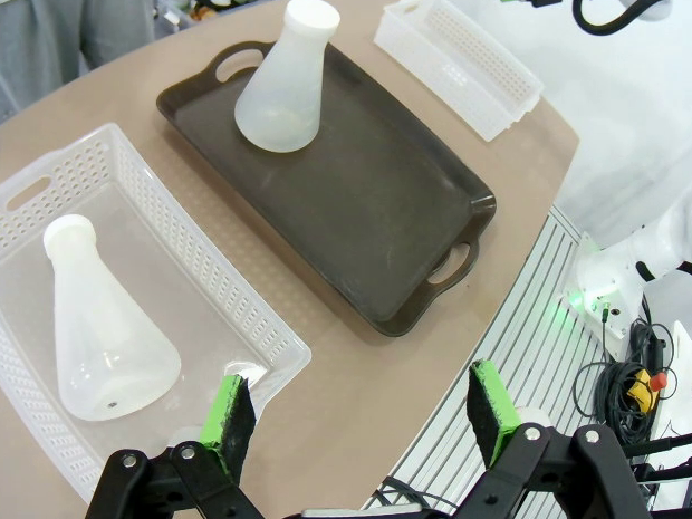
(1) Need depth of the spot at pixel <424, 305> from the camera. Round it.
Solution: 43 centimetres.
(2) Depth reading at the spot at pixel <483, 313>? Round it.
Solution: 49 centimetres.
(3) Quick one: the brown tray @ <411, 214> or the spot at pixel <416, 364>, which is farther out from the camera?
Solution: The brown tray @ <411, 214>.
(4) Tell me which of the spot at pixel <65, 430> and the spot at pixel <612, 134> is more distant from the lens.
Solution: The spot at pixel <612, 134>.
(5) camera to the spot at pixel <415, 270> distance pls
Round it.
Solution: 47 centimetres.
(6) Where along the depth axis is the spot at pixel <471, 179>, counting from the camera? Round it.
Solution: 54 centimetres.
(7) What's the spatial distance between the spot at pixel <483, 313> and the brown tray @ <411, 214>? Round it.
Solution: 15 centimetres.
